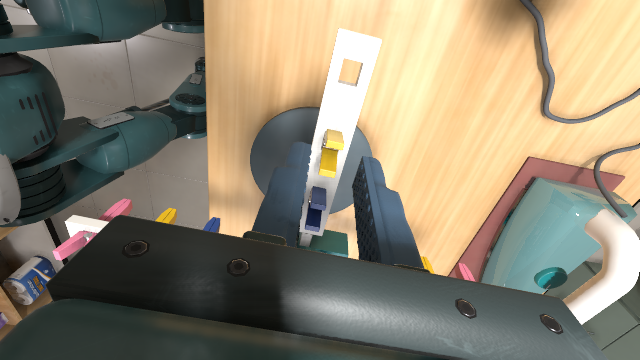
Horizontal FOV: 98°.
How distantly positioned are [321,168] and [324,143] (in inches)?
0.75

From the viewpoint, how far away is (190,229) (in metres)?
0.064

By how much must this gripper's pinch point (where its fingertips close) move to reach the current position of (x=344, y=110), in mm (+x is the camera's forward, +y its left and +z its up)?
(17, -8, 34)

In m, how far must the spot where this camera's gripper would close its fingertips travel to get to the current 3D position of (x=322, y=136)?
0.033

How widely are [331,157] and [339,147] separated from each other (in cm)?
1.8

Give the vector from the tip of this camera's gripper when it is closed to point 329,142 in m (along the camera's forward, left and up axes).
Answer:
(0.002, 0.002, 0.013)

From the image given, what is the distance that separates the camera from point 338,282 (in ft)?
0.199

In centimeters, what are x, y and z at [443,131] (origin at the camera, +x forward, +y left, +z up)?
(38.4, -16.9, 6.6)

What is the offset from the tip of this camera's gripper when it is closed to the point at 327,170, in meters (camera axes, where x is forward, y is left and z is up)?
(0.012, 0.003, -0.002)

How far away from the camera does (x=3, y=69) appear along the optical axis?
0.350 metres

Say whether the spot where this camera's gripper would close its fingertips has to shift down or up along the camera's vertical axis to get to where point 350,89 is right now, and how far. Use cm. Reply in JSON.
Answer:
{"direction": "up", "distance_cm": 4.5}

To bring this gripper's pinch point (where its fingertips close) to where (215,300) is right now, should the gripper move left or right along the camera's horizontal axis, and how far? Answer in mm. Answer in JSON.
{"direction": "left", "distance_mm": 26}

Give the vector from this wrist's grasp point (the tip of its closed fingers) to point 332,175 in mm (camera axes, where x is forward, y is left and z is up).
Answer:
(13, 0, -5)

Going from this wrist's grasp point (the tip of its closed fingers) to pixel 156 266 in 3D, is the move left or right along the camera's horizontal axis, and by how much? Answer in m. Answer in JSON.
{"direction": "left", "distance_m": 0.039}

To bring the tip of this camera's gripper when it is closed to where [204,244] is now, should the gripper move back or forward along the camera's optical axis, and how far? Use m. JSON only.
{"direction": "back", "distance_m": 0.091}

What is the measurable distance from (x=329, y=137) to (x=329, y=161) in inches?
0.66

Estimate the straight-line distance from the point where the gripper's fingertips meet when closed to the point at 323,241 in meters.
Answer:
0.105

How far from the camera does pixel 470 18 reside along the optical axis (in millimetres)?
312

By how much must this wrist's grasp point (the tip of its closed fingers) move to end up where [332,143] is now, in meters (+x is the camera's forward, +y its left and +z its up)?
(0.002, 0.000, 0.012)

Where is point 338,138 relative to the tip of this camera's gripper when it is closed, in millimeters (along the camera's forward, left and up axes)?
(9, -4, 16)
